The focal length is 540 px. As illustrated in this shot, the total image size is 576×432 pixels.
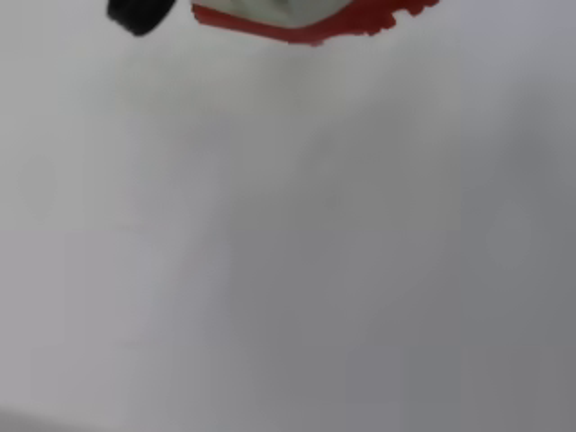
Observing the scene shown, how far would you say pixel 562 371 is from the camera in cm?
28.8

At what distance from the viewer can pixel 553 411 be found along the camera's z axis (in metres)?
0.277
